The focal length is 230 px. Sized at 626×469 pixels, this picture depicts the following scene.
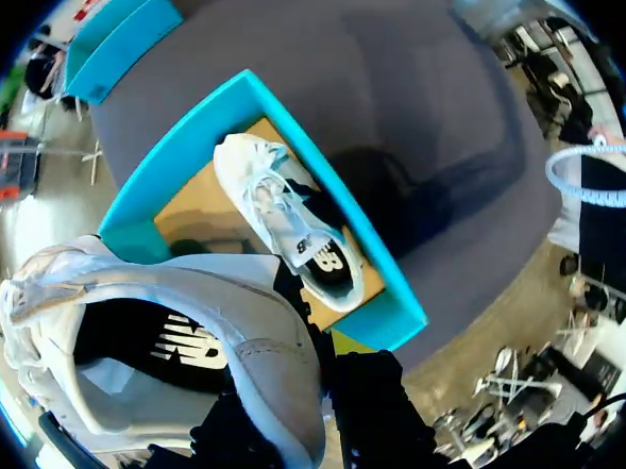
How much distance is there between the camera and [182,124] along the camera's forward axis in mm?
201

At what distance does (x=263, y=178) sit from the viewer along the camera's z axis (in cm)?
25.9

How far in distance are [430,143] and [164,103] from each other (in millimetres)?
519

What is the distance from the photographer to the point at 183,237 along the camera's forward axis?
0.350 meters

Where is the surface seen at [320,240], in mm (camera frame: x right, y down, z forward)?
(8, 7, 256)

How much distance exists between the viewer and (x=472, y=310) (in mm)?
392

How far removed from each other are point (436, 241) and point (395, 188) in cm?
12.6

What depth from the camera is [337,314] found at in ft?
1.229

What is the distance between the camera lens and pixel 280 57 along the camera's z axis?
12.46 inches

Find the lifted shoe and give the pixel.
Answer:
[188,291]

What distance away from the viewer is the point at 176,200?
0.341m

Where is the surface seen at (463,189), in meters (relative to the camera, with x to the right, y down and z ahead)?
(0.288, -0.089, 0.355)

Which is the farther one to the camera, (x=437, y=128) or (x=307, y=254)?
(x=437, y=128)

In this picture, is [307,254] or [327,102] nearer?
[307,254]

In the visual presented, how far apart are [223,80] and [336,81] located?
0.205 metres

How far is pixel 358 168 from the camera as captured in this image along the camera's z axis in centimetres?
34.9

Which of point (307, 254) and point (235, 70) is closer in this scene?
point (307, 254)

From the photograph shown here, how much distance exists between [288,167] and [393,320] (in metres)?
0.253
